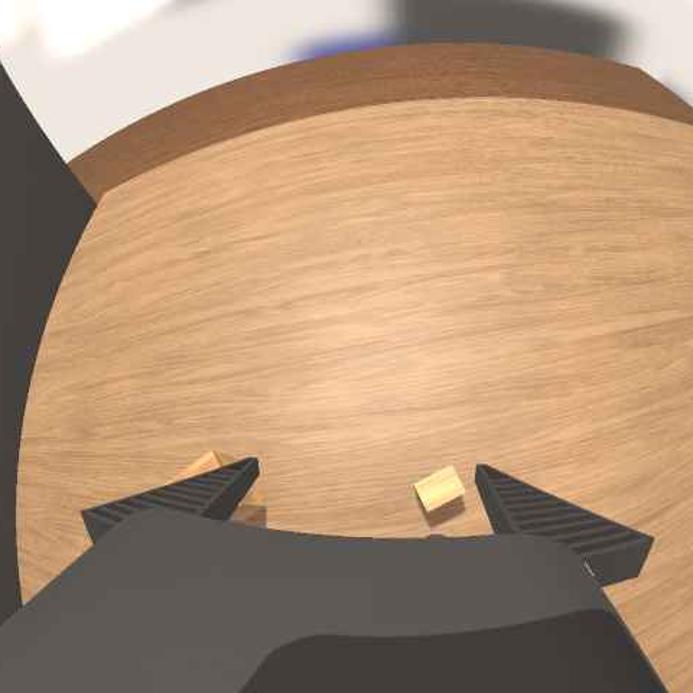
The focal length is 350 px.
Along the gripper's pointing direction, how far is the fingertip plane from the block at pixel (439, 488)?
6.7 centimetres

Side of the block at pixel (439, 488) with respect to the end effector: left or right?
right

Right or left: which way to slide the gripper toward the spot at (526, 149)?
right

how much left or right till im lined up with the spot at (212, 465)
left by 10.0 centimetres

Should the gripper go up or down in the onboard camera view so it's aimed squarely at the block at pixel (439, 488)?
down

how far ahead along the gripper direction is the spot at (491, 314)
15.4 centimetres

